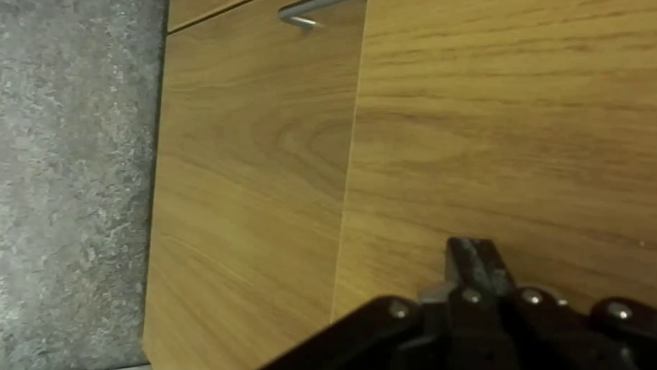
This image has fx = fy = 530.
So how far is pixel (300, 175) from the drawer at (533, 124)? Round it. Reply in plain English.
Roughly 9 inches in a straight line.
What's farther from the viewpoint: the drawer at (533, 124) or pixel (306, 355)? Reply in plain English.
The drawer at (533, 124) is the more distant one.
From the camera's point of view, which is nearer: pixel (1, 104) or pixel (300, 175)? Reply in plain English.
Pretty sure it's pixel (300, 175).
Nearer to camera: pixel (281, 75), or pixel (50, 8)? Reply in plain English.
That would be pixel (281, 75).
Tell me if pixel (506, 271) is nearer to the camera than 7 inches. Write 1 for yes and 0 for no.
1
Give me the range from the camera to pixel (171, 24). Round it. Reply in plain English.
It's 31 inches away.
